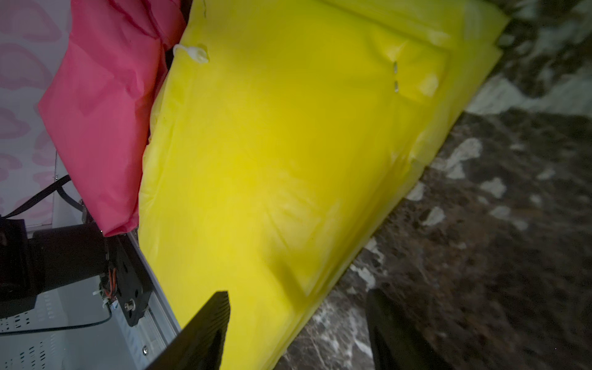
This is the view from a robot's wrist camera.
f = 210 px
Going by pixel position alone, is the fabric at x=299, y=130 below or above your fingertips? above
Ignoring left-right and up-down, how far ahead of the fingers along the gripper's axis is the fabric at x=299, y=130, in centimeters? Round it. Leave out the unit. 4
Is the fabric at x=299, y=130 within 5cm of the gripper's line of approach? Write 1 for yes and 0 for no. 0
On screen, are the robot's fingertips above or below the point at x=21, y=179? below
